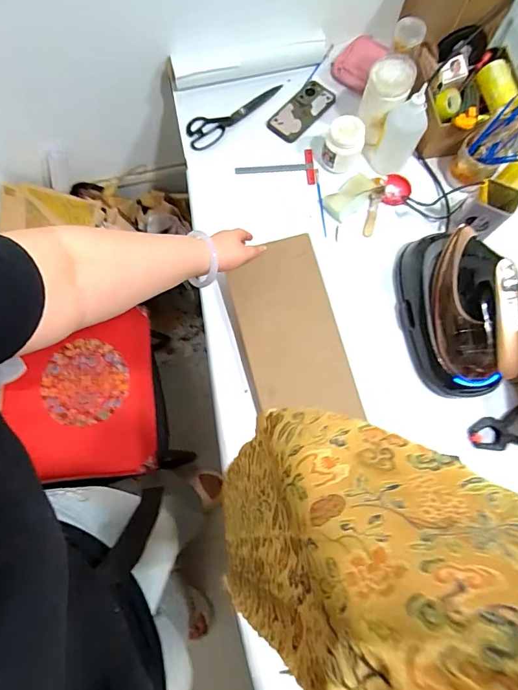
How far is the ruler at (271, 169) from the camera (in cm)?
87.9
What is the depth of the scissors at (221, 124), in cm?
92.3
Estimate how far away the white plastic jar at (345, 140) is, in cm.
83.5
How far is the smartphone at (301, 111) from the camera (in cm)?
91.3
